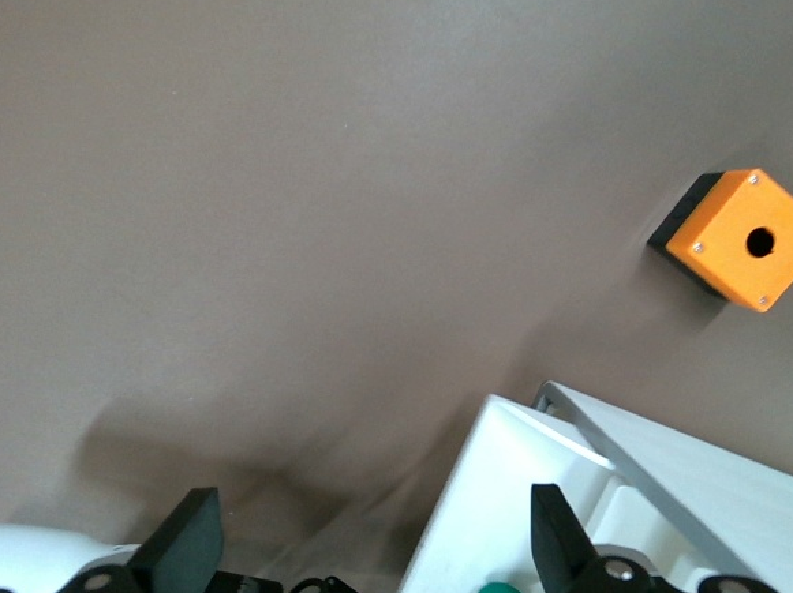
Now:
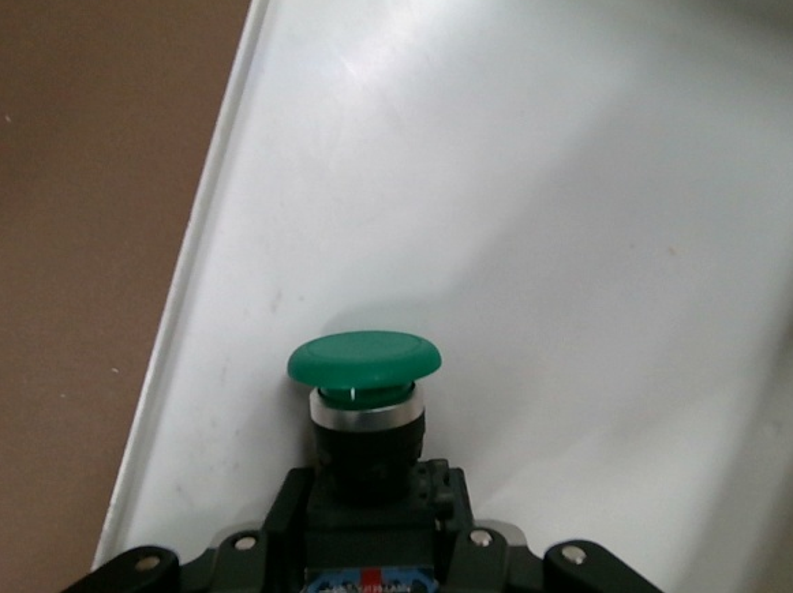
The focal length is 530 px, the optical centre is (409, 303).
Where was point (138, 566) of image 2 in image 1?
on the gripper
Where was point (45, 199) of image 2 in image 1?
[204, 435]
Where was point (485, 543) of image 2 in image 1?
on the gripper
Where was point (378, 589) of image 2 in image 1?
out of view
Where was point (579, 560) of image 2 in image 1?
on the gripper
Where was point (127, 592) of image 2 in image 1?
on the gripper
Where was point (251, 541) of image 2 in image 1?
on the gripper
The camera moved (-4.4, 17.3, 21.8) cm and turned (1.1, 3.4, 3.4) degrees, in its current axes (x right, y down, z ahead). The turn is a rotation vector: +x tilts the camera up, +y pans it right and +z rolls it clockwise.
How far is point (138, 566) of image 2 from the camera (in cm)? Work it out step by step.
Same point in image 1: it moves with the camera, so can't triangulate
Depth ≈ 10.6 cm
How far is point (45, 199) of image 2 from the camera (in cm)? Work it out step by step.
Same point in image 1: (204, 435)
Lens distortion: small
Corrected for the turn = (204, 435) rotated by (-1.1, -3.4, -3.4) degrees = (175, 463)
Parallax in y = 463 - 199 = 264 px
Pixels from centre = 463 - 303 = 160 px
Depth = (focal length × move down - pixels from centre × move ahead) / parallax = (530 × 17.3 - 160 × 21.8) / 264 = (9169 - 3488) / 264 = 5681 / 264 = 21.5 cm
